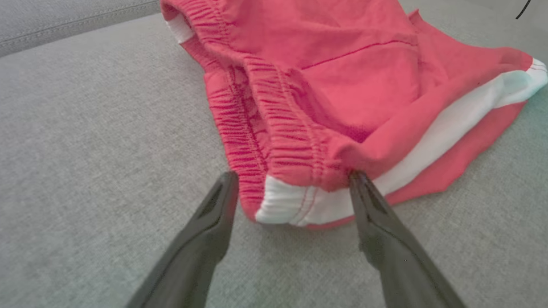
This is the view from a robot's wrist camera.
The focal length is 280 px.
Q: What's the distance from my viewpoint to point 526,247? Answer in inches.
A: 5.0 in.
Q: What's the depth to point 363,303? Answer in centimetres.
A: 10.3 cm.
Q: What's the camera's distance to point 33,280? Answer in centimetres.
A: 10.2 cm.
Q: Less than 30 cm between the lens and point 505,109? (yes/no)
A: Yes.
